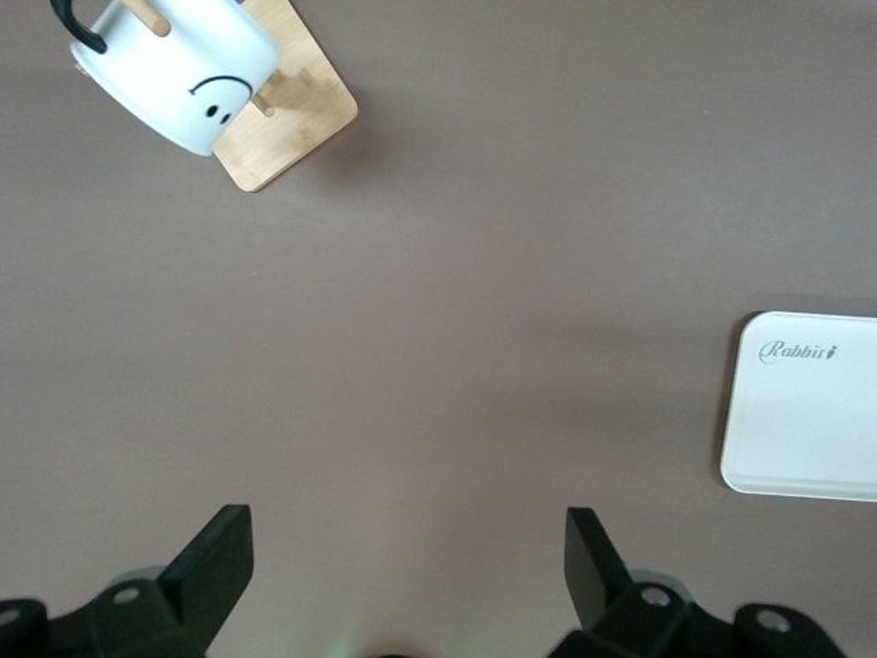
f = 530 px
What's the depth to the black handle? Answer in inches. Answer in a sentence.
The camera's distance to the black handle comes out to 11.1 inches.
Compute the lateral displacement of the black handle from the center of the fingertips. Answer in inches. Answer in a sentence.
Centering the tool tip on the black handle calls for a sideways translation of 6.9 inches left.
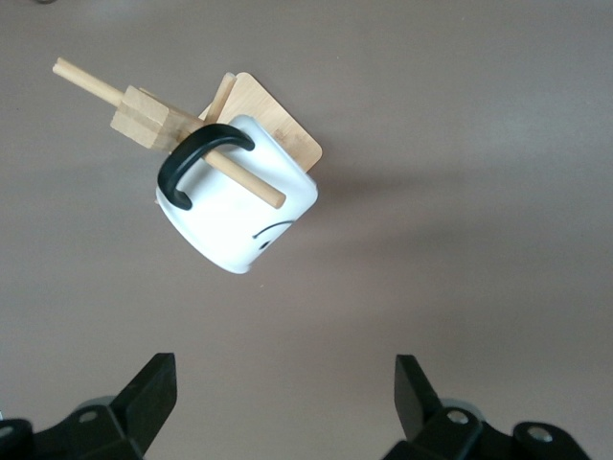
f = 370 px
What's the depth to the black handle? Answer in inches. Answer in a sentence.
The camera's distance to the black handle comes out to 8.3 inches.
Compute the lateral displacement of the black handle from the center of the fingertips. Answer in inches. Answer in a sentence.
Centering the tool tip on the black handle calls for a sideways translation of 1.7 inches left.
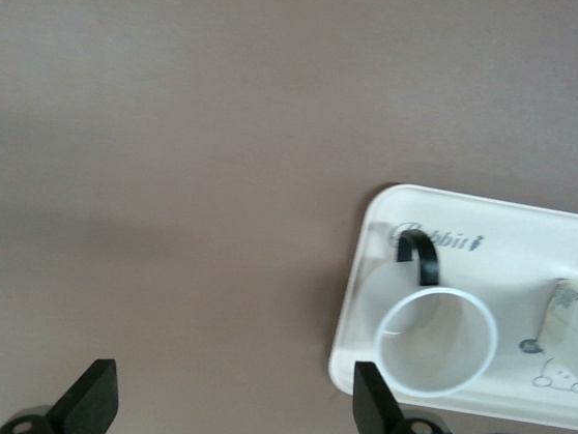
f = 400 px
What's the depth to the tray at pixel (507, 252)? Answer in inches. Answer in a sentence.
The camera's distance to the tray comes out to 14.7 inches.
Compute the lateral displacement of the tray from the center of the fingertips. Answer in inches. Answer in a sentence.
Centering the tool tip on the tray calls for a sideways translation of 9.5 inches right.
